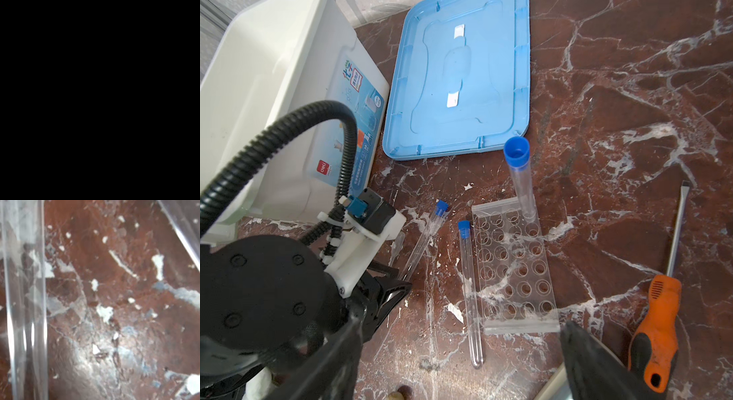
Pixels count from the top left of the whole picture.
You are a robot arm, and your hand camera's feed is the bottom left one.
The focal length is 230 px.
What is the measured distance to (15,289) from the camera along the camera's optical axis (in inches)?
3.44

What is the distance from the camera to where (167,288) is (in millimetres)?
110

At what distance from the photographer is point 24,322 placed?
0.296 feet

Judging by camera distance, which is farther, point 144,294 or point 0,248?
point 144,294

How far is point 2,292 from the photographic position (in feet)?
0.281

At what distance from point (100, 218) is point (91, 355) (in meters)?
0.053

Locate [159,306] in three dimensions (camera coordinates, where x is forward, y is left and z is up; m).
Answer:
(0.110, -0.023, -0.003)

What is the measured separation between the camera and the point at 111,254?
0.324 feet

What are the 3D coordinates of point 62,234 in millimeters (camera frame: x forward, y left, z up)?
(91, 15, 24)

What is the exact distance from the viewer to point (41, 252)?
0.089m

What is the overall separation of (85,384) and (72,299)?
0.036 m

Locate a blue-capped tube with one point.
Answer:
(26, 276)

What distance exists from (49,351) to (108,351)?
0.084 feet

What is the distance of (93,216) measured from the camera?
0.094 m

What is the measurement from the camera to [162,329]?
0.112 m

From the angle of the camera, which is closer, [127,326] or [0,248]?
[0,248]

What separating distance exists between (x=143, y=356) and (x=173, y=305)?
0.079 ft
